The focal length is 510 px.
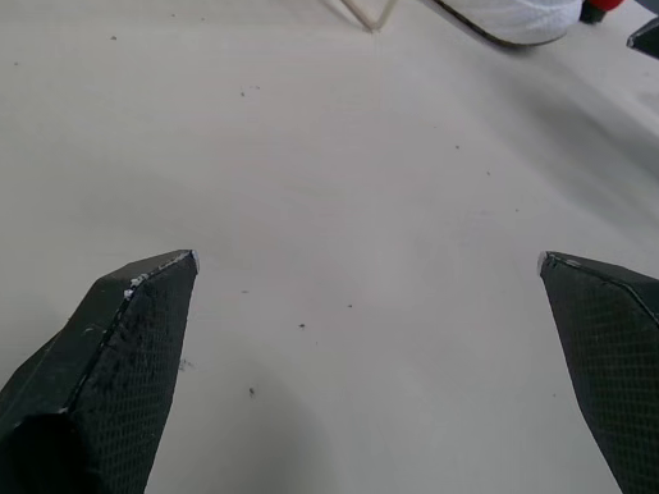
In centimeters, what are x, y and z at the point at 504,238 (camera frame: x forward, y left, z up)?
(21.1, -7.3, 0.4)

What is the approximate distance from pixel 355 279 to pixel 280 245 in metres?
0.026

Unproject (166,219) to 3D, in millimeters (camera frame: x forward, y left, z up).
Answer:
(146, 47, 8)

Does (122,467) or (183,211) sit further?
(183,211)

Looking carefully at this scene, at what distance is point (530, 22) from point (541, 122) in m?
0.076

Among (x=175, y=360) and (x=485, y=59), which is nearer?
(x=175, y=360)

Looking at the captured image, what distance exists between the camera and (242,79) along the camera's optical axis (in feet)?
0.658

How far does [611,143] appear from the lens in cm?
31.9

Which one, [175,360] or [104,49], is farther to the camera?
[104,49]

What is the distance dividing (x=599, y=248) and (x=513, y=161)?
58 mm

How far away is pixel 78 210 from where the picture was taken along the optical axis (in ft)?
0.445

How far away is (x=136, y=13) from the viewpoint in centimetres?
19.7

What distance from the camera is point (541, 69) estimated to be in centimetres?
34.8

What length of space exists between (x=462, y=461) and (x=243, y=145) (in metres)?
0.123

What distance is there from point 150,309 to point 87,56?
13.4cm

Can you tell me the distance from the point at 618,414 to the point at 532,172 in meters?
0.199

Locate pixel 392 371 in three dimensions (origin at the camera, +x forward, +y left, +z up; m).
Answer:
(0.149, -0.018, -0.036)

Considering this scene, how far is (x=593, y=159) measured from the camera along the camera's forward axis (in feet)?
0.966

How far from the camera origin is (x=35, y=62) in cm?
16.0

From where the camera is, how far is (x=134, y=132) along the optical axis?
0.160m

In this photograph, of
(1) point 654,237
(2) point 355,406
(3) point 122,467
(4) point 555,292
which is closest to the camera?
(3) point 122,467

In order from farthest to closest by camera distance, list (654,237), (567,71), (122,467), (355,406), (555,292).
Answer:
(567,71) > (654,237) > (355,406) > (555,292) > (122,467)

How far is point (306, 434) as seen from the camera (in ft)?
0.414
